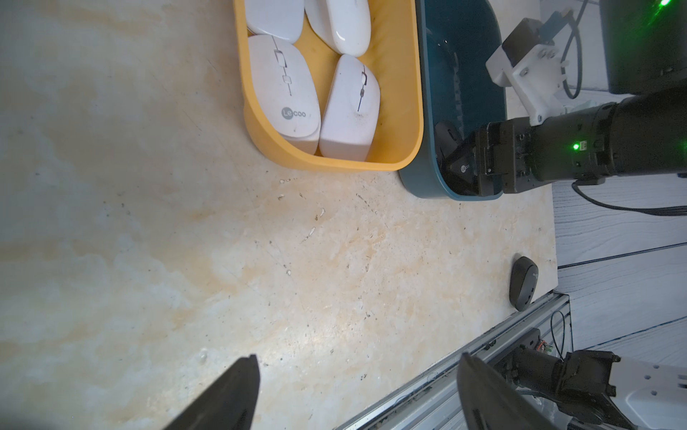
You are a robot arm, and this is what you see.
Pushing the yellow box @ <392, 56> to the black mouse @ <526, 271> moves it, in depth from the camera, farther
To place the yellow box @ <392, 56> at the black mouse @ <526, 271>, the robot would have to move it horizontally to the right in the image.
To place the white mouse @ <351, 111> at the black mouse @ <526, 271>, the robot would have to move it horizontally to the right in the image.
